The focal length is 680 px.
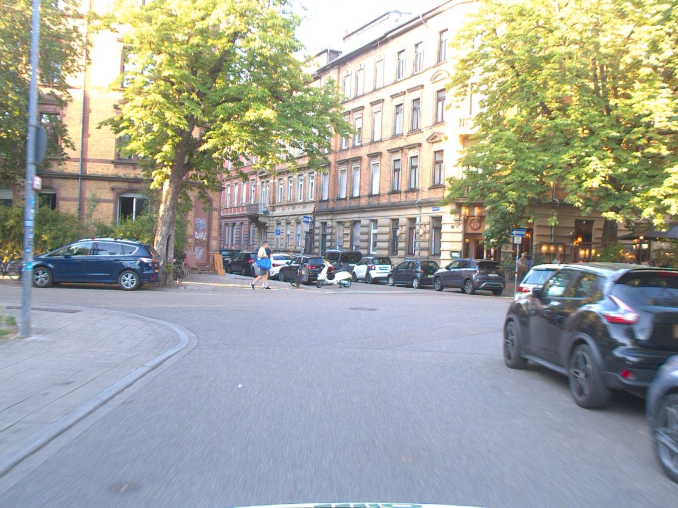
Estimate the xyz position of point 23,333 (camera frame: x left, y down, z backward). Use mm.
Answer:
(5023, 1204, -10870)

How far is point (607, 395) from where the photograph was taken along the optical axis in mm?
7128

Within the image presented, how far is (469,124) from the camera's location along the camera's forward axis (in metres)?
37.3

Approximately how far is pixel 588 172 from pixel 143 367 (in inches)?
831

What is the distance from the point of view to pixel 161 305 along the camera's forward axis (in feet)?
57.8

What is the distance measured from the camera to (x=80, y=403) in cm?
656

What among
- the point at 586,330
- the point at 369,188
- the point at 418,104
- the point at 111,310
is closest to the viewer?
the point at 586,330

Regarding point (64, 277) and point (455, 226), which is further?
point (455, 226)

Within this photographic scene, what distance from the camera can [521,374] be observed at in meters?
9.30

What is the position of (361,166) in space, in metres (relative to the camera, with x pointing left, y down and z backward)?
(-1.57, -5.93, -48.51)

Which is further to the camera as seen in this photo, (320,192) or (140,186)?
(320,192)

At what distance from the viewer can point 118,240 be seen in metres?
23.4

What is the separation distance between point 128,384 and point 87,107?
30252mm

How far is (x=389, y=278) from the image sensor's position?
37973 mm

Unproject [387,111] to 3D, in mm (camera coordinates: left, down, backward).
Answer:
(-3250, -9007, -45372)

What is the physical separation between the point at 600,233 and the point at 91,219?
2731 centimetres

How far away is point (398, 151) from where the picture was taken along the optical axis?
44.0 m

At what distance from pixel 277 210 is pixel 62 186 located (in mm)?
28717

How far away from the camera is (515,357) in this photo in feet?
32.5

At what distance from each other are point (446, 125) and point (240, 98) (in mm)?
18327

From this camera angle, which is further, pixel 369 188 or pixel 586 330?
pixel 369 188

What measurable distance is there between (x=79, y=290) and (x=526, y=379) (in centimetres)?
1783

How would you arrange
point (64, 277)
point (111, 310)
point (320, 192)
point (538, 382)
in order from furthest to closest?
point (320, 192), point (64, 277), point (111, 310), point (538, 382)
